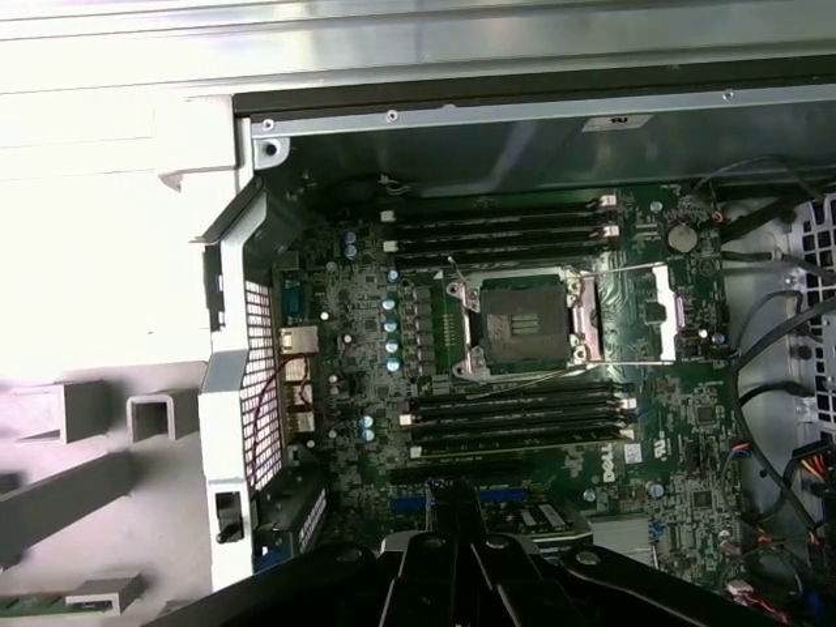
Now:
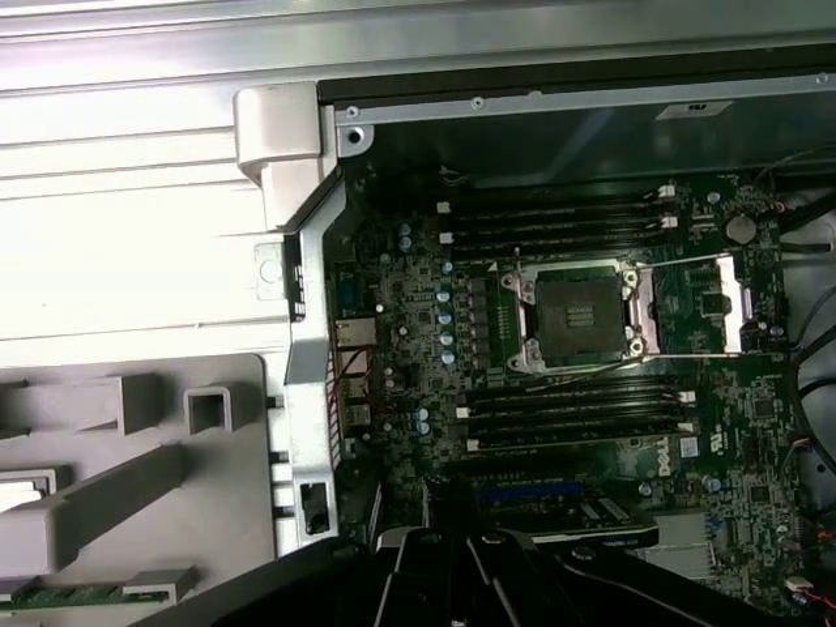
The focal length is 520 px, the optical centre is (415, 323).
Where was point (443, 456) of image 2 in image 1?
[389, 463]
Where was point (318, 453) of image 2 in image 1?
[233, 462]
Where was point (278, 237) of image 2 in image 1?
[200, 247]
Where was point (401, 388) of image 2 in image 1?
[347, 395]
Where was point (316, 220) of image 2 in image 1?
[238, 230]
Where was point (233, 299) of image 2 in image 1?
[182, 307]
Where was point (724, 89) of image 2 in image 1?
[638, 103]
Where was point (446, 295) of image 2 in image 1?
[391, 303]
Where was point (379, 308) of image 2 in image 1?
[324, 316]
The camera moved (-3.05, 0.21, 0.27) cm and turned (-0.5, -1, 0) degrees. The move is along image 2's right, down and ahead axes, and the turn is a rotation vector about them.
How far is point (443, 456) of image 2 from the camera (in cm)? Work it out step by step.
Match in image 1: (389, 463)
Lens distortion: small
Without the rotation = (389, 463) rotated by (0.5, 1, 0) degrees = (398, 458)
Disparity in x = 398 − 443 = -45 px
Pixels from centre = 398 − 415 = -17 px
Depth = (focal length × move right − pixels from centre × move ahead) ÷ disparity = (520 × (-3.05) − (-17) × 0.27) ÷ (-45) = (-1586 − (-4.59)) ÷ (-45) = -1581.41 ÷ (-45) = 35.1 cm
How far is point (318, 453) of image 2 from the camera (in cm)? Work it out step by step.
Match in image 1: (233, 462)
Lens distortion: small
Without the rotation = (233, 462) rotated by (0.5, 1, 0) degrees = (244, 456)
Disparity in x = 244 − 318 = -74 px
Pixels from centre = 244 − 415 = -171 px
Depth = (focal length × move right − pixels from centre × move ahead) ÷ disparity = (520 × (-3.05) − (-171) × 0.27) ÷ (-74) = (-1586 − (-46.17)) ÷ (-74) = -1539.83 ÷ (-74) = 20.8 cm
